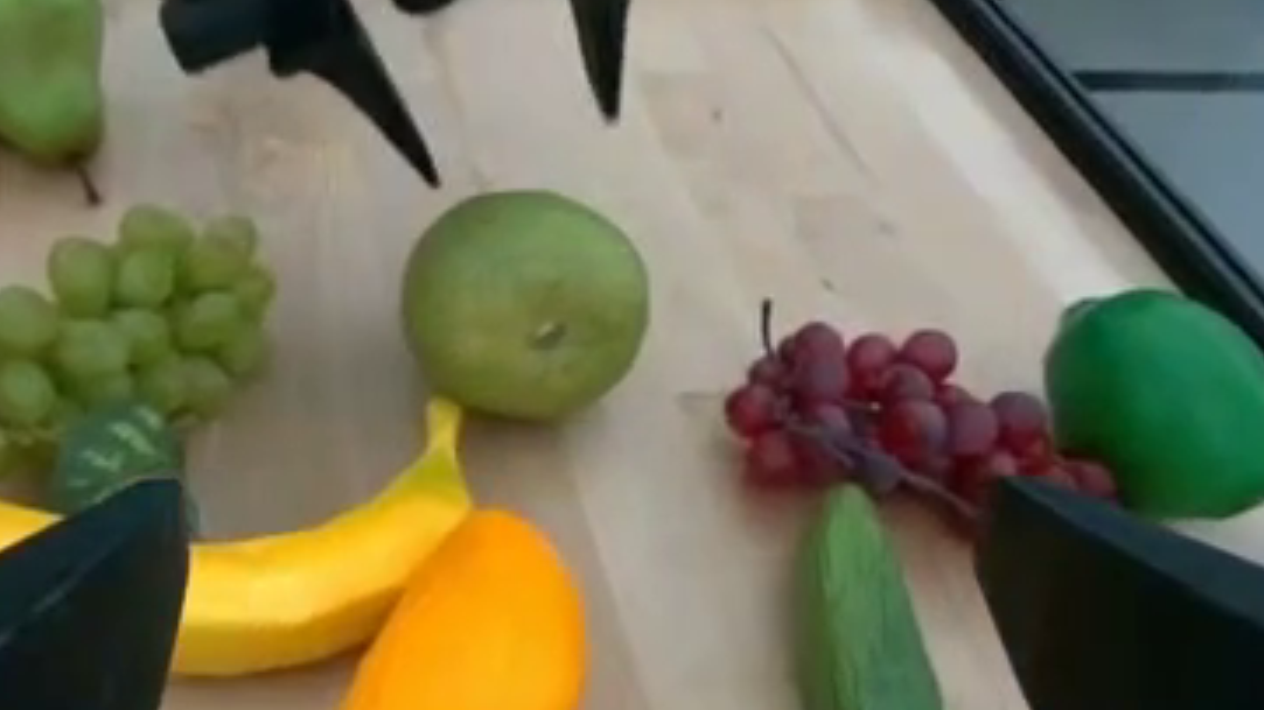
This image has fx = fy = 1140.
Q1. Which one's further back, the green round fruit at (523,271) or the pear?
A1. The pear is further.

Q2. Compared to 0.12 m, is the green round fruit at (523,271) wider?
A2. no

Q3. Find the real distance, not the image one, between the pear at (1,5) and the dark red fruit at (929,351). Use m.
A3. They're about 0.347 m apart.

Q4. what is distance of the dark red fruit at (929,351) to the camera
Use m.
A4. Estimated at 0.375 m.

